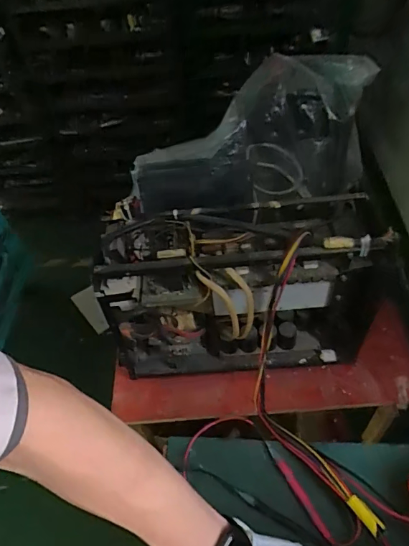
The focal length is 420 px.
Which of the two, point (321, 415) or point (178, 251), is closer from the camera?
point (178, 251)

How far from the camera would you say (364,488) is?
1.694ft

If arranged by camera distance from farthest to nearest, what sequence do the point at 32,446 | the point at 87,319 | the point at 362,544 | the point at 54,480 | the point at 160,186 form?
the point at 87,319, the point at 160,186, the point at 362,544, the point at 54,480, the point at 32,446

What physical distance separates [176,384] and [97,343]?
35.73 inches

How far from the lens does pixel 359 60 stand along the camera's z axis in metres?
0.717

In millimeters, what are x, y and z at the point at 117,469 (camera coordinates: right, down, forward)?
(-63, 142, 302)

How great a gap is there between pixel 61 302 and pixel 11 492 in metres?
0.708

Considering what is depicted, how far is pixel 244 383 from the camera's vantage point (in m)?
0.839

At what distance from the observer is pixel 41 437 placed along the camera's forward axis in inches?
10.59

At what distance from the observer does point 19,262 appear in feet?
5.596

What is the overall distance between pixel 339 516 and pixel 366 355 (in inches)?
15.18

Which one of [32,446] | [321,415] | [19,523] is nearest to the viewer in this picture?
[32,446]

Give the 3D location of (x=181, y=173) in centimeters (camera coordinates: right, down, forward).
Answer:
(-4.2, -18.5, 77.6)

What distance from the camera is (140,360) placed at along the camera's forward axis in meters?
0.842

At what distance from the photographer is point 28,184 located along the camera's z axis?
1.950 meters

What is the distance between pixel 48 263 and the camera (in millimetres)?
1846

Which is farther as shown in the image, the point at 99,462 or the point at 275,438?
the point at 275,438

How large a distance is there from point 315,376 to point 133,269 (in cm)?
43.2

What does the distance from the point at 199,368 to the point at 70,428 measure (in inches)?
22.24

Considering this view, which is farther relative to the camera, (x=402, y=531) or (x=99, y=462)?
(x=402, y=531)

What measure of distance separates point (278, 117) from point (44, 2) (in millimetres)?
1204

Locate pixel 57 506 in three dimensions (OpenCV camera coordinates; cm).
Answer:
(-47.3, 74.9, 133.9)

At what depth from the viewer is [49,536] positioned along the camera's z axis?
1.307m
